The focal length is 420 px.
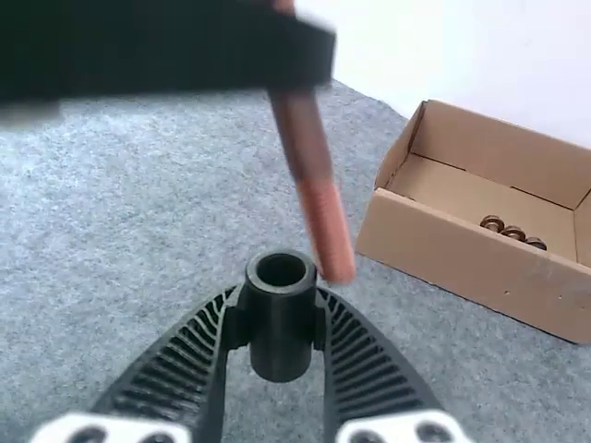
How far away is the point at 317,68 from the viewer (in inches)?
3.66

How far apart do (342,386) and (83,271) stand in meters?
0.268

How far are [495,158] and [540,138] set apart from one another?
4.5cm

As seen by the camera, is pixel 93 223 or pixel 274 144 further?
pixel 274 144

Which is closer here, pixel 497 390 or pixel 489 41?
pixel 497 390

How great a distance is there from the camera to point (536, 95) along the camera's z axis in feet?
1.396

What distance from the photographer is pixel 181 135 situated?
436 millimetres

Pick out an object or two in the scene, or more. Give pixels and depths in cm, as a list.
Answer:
- black sleeve (279,315): 11.4 cm

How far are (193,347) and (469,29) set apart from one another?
46.0 cm

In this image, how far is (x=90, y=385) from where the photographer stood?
0.245 meters

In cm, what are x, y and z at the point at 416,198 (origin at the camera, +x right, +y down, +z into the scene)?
(11.2, -2.3, 41.6)

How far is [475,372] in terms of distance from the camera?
28.7 centimetres

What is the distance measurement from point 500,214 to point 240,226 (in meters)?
0.257

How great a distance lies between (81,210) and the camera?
0.340 meters

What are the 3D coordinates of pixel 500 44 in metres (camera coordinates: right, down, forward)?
(0.200, -0.181, 0.426)

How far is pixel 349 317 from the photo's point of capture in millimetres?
114

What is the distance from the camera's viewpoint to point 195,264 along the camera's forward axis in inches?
12.54

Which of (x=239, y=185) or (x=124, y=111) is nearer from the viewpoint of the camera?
(x=239, y=185)
